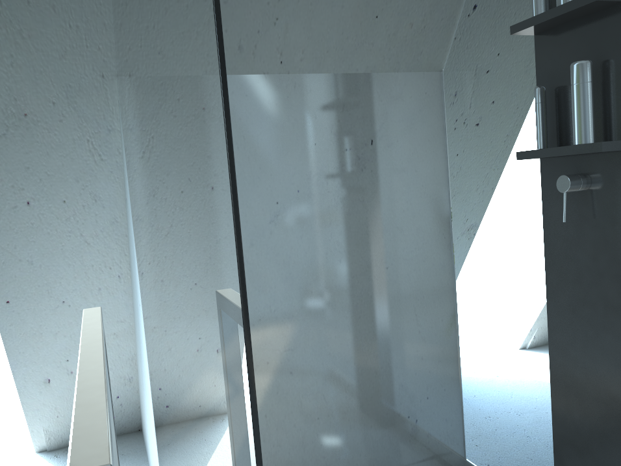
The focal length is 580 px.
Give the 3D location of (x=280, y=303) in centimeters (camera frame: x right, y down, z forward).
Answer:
(-9, 21, 171)

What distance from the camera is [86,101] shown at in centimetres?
153

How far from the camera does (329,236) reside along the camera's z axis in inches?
69.2

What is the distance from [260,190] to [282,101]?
27 centimetres

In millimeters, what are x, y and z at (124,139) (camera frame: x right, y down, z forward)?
(-485, -244, 1497)

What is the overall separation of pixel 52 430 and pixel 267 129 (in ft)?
5.33

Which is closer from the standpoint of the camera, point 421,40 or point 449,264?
point 421,40

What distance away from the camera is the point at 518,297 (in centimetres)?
164

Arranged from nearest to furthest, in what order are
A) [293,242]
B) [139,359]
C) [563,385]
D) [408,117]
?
1. [563,385]
2. [293,242]
3. [408,117]
4. [139,359]

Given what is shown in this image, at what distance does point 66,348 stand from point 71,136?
89 centimetres

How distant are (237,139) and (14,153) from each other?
1.99 ft

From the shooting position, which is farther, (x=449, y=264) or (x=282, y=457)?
(x=449, y=264)

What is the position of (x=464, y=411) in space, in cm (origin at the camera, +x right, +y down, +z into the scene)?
(52, 60, 195)

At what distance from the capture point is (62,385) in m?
2.22

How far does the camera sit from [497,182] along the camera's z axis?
1.67 metres

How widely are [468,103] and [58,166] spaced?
1220 mm

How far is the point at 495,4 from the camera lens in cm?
160

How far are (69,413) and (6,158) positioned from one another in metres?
1.23

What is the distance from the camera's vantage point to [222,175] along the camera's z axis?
425mm

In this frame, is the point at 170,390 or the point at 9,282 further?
the point at 9,282

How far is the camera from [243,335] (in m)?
0.41

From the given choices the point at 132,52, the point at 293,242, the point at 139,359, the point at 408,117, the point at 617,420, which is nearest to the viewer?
the point at 132,52

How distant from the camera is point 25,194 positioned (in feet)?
5.41
